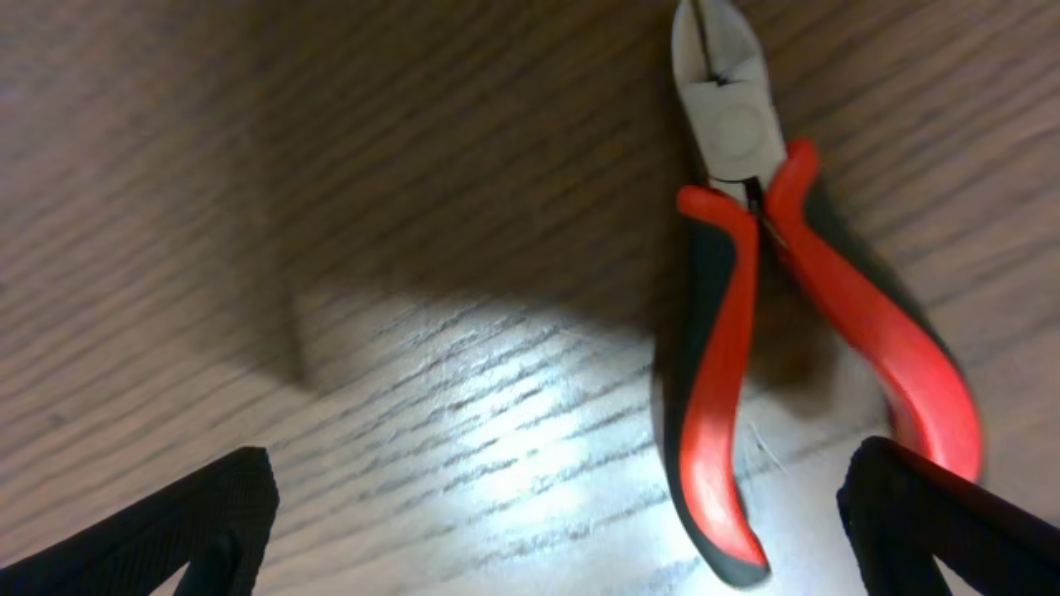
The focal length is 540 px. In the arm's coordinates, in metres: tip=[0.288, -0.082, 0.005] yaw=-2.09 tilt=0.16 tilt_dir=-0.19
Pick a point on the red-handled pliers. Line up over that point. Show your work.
Red-handled pliers: pixel (764, 191)
Going straight down, the gripper lands at: (529, 437)
Error right in the image ≈ 0.037 m
Error up in the image ≈ 0.052 m
Image right, in the arm's axes = (cos(yaw), sin(yaw)) = (cos(-2.09), sin(-2.09)) = (-0.496, -0.868)
Image up, in the arm's axes = (-sin(yaw), cos(yaw)) = (0.868, -0.496)
Move = error right × image right + error up × image up = 0.037 × (-0.496, -0.868) + 0.052 × (0.868, -0.496) = (0.027, -0.058) m
Goal = tip + move = (0.288, -0.082) + (0.027, -0.058) = (0.315, -0.140) m
Distance to move = √(0.027² + (-0.058)²) = 0.064 m
Already lined up (within 0.02 m)? 0.064 ≥ 0.02, so no
